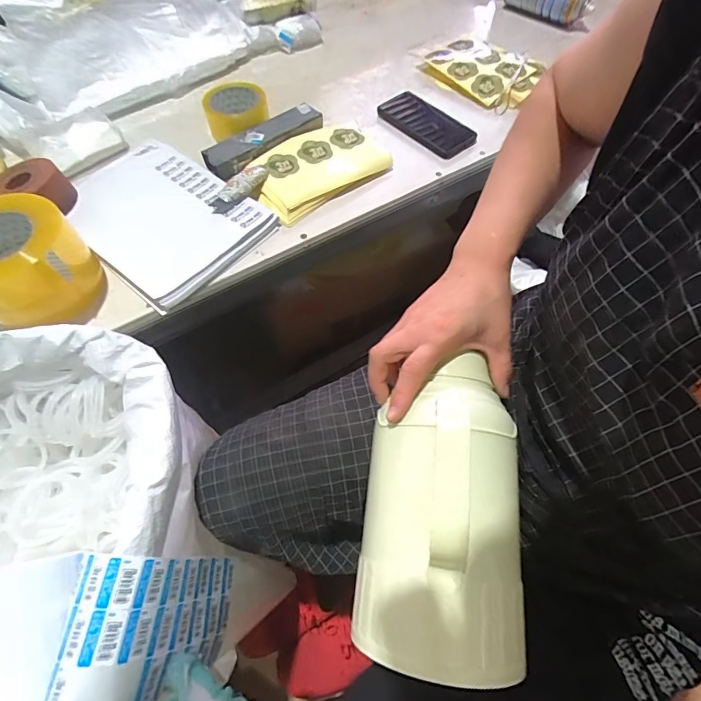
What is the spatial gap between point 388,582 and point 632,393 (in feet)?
0.709

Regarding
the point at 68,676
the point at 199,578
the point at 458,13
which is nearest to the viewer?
the point at 68,676

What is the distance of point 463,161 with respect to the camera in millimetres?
644

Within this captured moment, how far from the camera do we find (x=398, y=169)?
0.640 m

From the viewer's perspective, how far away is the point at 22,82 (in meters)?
0.737

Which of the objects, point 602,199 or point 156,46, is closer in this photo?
point 602,199

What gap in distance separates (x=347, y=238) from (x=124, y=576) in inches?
19.44

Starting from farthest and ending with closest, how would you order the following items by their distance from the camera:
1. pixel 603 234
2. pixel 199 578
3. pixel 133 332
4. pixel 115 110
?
pixel 115 110 → pixel 133 332 → pixel 199 578 → pixel 603 234

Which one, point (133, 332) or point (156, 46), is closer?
point (133, 332)

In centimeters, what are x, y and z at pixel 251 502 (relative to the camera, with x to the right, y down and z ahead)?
(-10.2, 15.6, 41.7)

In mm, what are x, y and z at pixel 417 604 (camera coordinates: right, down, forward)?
(47, 178, 284)

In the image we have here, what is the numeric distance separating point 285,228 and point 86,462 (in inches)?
15.16

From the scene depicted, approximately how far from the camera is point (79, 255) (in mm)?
515

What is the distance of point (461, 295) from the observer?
36.4 centimetres

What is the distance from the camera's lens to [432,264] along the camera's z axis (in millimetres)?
1058

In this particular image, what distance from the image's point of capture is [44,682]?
345 mm

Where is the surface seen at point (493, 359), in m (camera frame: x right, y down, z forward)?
(0.131, 0.008, 0.374)

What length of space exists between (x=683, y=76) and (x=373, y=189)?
1.492ft

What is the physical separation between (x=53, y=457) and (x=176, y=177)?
1.388ft

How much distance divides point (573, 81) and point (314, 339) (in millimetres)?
780

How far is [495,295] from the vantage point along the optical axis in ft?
1.182

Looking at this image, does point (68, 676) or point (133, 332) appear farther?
point (133, 332)

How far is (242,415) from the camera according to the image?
3.398 ft
